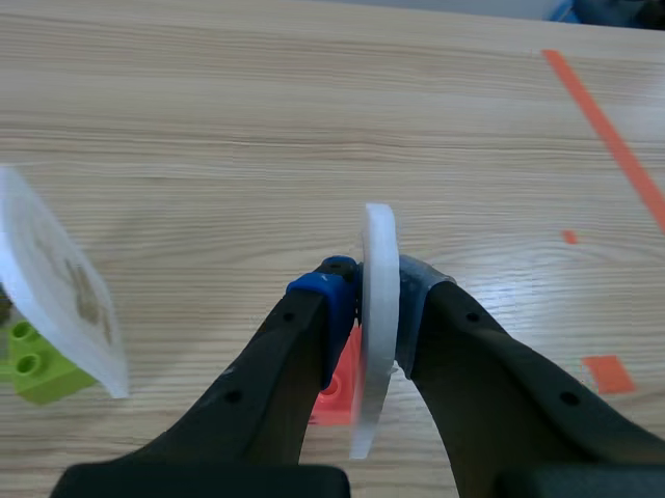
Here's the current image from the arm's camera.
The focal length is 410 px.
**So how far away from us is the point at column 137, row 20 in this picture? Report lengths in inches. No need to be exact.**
about 13 in

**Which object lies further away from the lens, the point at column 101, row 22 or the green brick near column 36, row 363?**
the point at column 101, row 22

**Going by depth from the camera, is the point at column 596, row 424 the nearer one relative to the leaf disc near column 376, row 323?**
yep

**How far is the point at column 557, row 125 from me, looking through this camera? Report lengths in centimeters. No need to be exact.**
about 33 cm

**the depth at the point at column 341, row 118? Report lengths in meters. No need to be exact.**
about 0.30 m

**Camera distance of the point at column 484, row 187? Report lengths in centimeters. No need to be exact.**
about 27 cm

